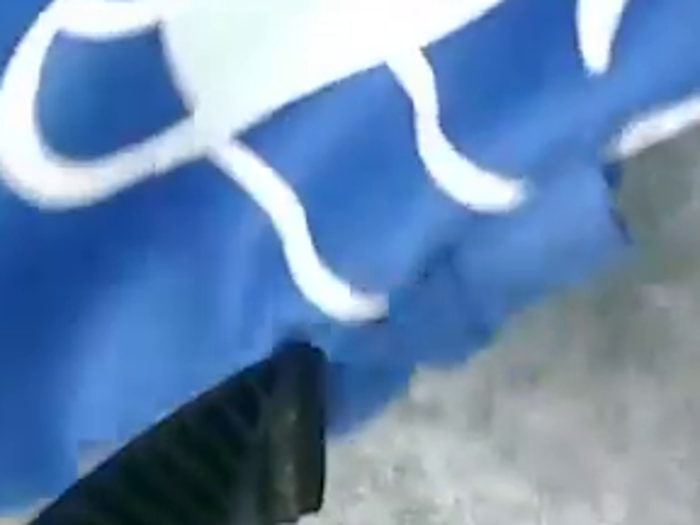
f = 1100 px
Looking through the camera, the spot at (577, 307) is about 158 millimeters away.
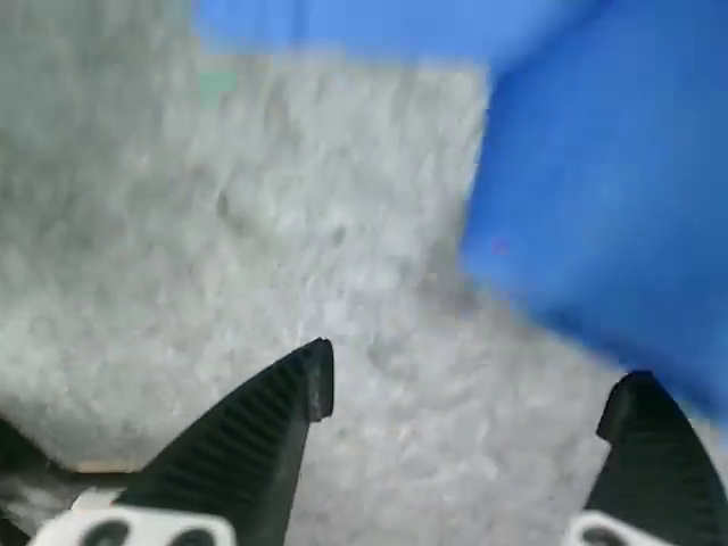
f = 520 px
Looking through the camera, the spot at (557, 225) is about 152 millimeters away.
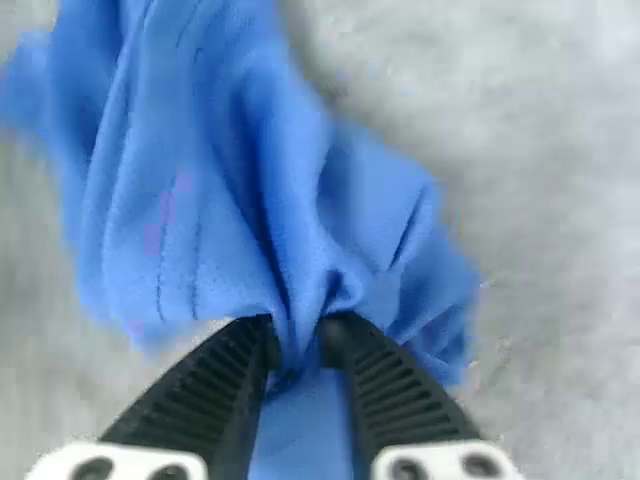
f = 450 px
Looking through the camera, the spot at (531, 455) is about 300 millimeters away.
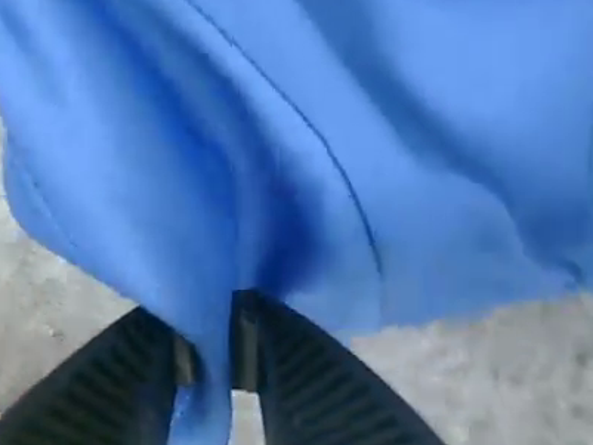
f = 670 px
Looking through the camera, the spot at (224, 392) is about 134 millimeters away.
